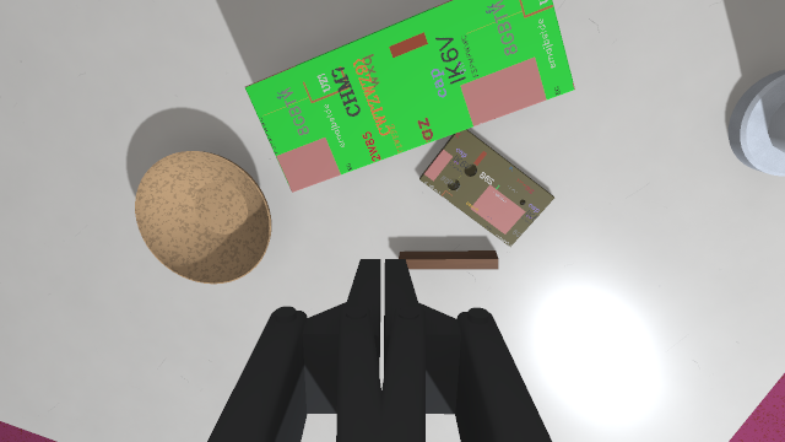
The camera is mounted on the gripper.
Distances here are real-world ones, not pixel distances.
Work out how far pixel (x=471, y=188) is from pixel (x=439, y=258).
Approximately 7.5 cm
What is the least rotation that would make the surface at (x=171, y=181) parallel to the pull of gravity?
Approximately 47 deg
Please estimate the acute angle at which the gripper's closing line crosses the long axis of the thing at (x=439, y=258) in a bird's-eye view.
Approximately 3 deg
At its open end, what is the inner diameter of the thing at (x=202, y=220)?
Approximately 13.0 cm
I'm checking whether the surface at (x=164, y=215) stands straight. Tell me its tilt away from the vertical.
Approximately 47 deg
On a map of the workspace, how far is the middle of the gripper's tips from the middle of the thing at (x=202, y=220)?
Approximately 21.4 cm
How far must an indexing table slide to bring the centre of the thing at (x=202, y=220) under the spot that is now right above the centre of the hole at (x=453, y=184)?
Approximately 23.8 cm
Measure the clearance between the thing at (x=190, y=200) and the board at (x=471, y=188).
Approximately 14.4 cm
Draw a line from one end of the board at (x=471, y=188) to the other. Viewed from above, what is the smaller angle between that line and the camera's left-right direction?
Approximately 36 deg
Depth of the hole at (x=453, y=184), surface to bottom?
Approximately 0.6 cm
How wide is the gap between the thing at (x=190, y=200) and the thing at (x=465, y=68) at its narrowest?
Approximately 4.7 cm
